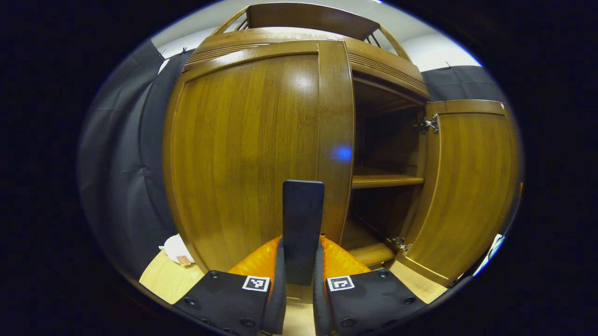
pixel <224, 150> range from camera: 0.15 metres
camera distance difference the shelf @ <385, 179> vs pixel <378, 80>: 0.07 metres
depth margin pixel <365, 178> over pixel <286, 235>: 0.19 metres
